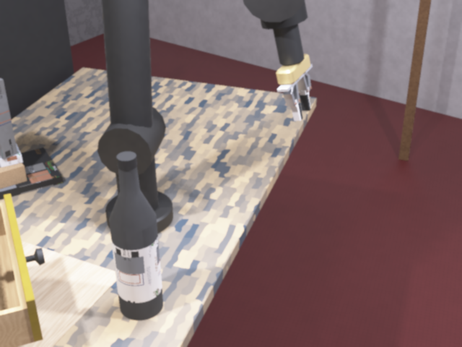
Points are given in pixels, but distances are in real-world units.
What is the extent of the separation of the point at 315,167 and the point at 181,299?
2247 millimetres

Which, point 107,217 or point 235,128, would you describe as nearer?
point 107,217

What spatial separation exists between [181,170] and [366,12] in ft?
8.645

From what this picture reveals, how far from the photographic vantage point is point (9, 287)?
1.061 metres

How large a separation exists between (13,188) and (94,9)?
370.8 cm

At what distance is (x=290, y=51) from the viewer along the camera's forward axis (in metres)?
1.170

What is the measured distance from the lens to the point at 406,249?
2.808 metres

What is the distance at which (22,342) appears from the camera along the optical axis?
3.136 ft

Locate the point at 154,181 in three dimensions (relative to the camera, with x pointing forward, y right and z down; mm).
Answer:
(1362, -152, 17)

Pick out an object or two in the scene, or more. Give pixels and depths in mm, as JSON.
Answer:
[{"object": "bottle", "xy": [135, 246], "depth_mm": 1083}]

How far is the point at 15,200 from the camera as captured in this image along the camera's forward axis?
1489 millimetres

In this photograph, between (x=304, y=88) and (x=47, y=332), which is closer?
(x=47, y=332)

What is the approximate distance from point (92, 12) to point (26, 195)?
369.3 centimetres

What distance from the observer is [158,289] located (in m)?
1.156

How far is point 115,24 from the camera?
1.168 meters

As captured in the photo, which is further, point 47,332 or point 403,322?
point 403,322

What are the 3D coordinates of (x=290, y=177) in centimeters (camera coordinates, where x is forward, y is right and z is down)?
(330.2, 28.9, 1.9)

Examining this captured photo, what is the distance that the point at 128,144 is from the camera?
1.266 metres
